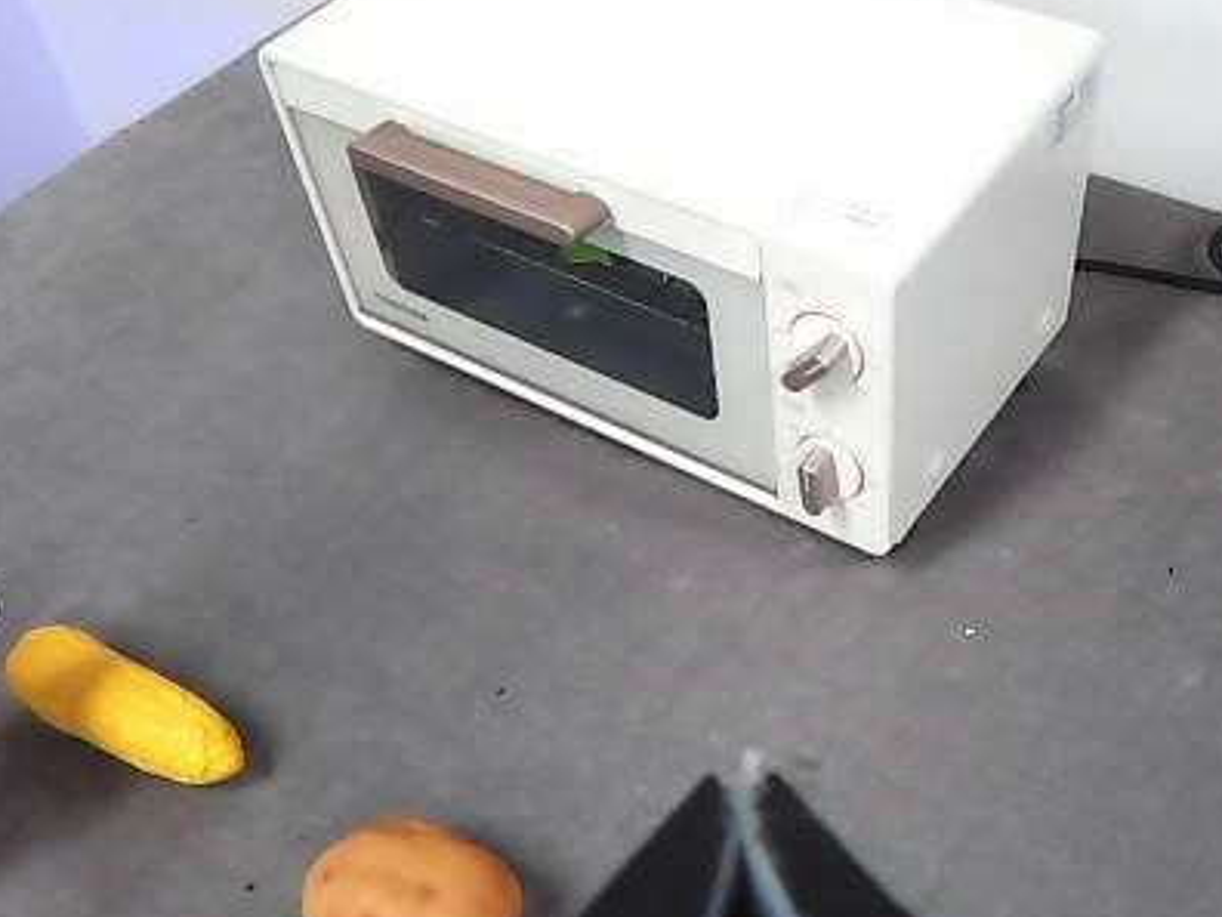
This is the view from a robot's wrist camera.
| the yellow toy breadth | 0.042 m. |
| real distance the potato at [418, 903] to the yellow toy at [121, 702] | 0.192 m. |
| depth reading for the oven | 0.628 m. |
